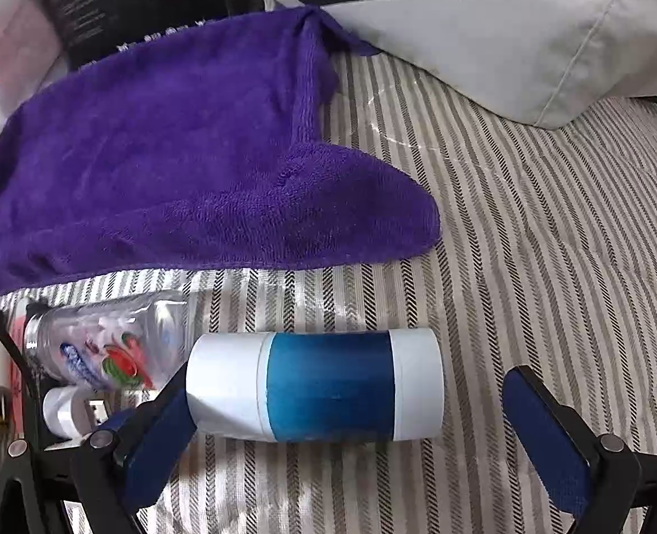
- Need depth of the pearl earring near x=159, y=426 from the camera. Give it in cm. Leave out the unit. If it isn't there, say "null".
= null
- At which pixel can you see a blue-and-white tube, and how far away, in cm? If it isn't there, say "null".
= x=316, y=386, 9.1 cm
